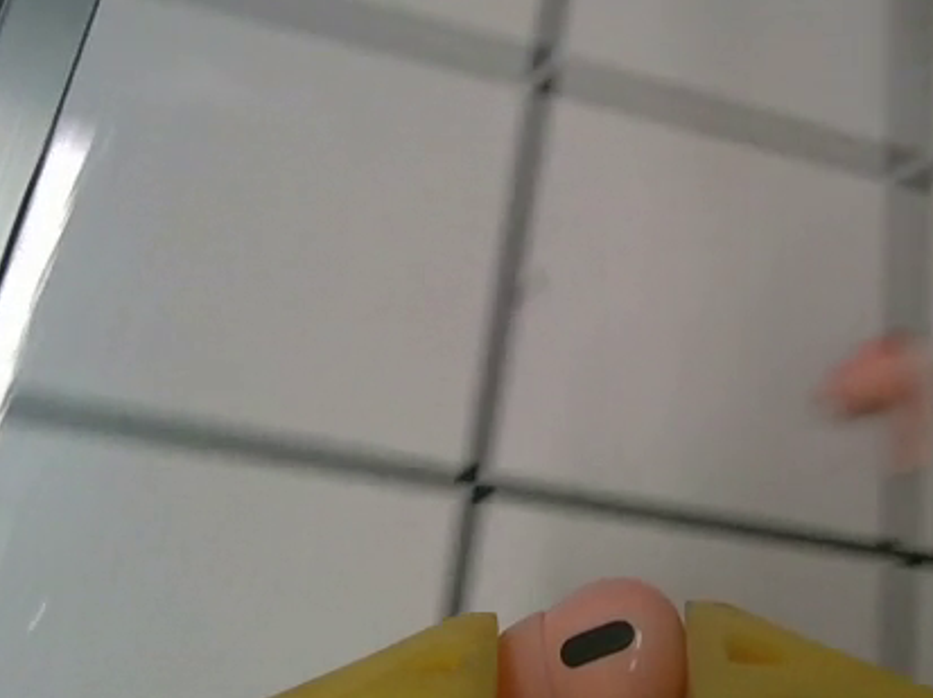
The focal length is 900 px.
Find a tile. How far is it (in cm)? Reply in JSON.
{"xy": [701, 272], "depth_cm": 21.2}
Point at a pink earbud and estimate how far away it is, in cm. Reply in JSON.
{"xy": [593, 672], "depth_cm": 8.4}
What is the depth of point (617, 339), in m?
0.202
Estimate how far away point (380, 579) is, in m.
0.176
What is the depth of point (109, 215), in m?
0.181
